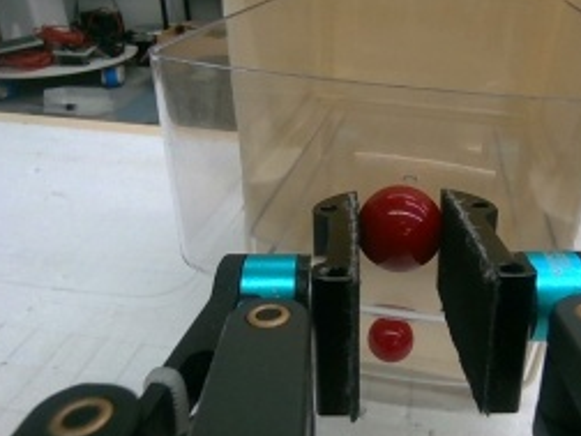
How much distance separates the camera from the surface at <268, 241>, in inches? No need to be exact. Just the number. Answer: 6
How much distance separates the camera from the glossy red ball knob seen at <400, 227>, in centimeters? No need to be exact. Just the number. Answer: 11
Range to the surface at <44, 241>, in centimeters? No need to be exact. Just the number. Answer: 35
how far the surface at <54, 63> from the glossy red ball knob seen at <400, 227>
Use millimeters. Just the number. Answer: 2906
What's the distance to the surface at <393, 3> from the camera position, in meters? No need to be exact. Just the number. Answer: 0.27
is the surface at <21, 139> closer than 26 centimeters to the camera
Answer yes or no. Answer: no
